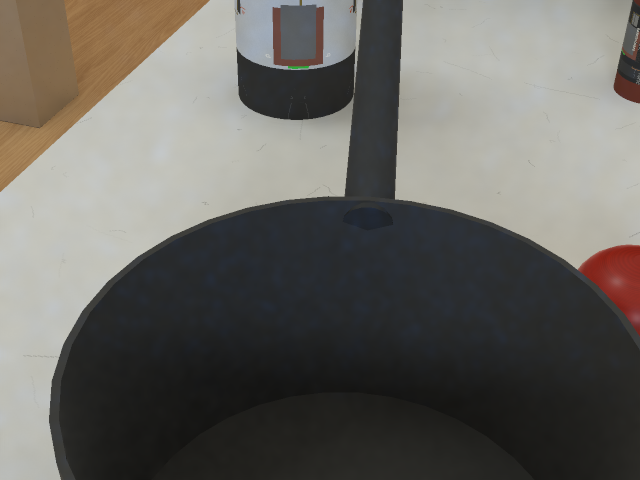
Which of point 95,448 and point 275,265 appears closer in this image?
point 95,448

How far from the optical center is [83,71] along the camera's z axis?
2.105m

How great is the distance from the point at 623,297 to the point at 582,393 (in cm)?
9.4

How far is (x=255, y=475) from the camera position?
408mm

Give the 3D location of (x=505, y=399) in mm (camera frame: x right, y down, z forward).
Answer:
(82, 70, 408)

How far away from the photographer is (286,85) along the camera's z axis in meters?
0.655

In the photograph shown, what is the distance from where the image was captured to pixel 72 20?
2330 mm

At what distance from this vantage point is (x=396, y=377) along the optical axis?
0.439 metres

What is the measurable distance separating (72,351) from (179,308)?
7.2 centimetres

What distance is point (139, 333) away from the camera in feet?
1.194

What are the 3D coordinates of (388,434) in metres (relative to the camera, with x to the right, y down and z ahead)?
(0.032, 0.090, 0.428)

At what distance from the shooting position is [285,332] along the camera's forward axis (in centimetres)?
42.2

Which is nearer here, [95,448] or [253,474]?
[95,448]

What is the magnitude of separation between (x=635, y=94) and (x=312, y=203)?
1.330 ft

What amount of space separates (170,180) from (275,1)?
0.458 feet

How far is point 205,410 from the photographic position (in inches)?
16.61

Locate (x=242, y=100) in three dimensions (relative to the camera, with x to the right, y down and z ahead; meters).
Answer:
(-0.058, -0.104, 0.690)

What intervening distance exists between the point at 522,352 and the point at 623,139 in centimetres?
32.0

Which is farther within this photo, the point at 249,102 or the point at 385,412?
the point at 249,102

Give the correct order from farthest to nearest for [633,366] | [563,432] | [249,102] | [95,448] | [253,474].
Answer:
[249,102] → [253,474] → [563,432] → [95,448] → [633,366]

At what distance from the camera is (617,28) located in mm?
809

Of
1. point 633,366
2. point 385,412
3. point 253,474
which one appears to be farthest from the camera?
point 385,412

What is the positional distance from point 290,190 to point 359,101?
16.9 centimetres
